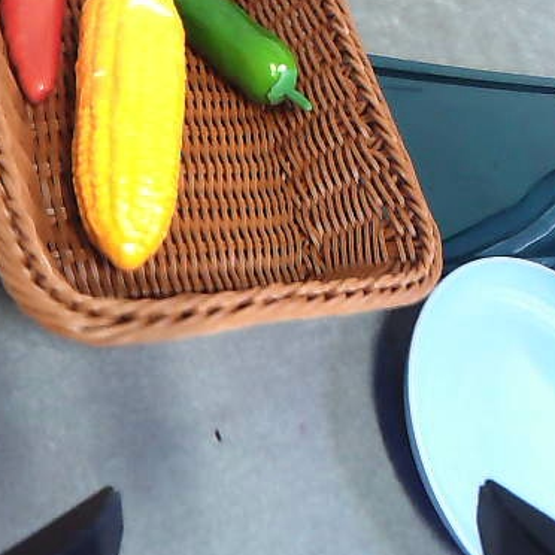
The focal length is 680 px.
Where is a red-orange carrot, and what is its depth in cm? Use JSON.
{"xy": [32, 32], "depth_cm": 29.4}
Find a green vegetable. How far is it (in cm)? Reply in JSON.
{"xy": [234, 42], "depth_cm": 34.3}
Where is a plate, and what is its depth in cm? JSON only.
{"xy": [530, 414], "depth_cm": 40.1}
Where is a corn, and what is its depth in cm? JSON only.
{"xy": [129, 118], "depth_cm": 27.6}
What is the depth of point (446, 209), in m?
0.431
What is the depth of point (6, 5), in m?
0.292
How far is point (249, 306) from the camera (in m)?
0.261
